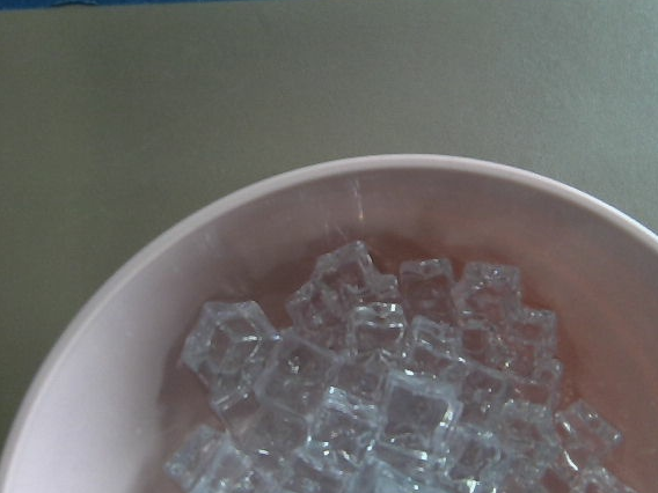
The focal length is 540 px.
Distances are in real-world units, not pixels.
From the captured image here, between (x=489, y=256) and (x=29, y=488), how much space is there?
148 mm

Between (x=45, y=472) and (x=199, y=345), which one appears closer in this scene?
(x=45, y=472)

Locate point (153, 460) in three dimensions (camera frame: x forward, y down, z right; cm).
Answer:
(18.8, 7.5, -6.1)

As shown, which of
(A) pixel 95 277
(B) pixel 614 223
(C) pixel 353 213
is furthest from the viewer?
(A) pixel 95 277

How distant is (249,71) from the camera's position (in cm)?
23.0

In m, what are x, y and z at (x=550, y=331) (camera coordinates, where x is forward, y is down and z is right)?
(0.189, 0.030, 0.078)

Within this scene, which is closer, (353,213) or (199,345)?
(353,213)

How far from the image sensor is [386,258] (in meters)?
0.19

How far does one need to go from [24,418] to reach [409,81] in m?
0.19

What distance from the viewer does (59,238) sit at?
22.7 cm

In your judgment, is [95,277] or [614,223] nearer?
[614,223]

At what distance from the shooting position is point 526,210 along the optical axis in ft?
0.46

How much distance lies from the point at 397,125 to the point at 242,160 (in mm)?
68

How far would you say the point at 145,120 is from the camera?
0.23m

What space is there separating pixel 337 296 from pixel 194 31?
0.13m

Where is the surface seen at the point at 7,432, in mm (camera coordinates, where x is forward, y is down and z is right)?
(224, 78, -134)

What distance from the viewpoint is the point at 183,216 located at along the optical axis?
0.23 meters

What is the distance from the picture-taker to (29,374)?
8.84 inches

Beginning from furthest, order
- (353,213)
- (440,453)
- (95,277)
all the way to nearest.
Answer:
(95,277) > (440,453) > (353,213)

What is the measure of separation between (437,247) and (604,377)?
0.237 feet

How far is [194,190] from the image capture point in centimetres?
22.8

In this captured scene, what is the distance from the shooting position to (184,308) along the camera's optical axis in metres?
0.17

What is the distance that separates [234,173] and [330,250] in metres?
0.07
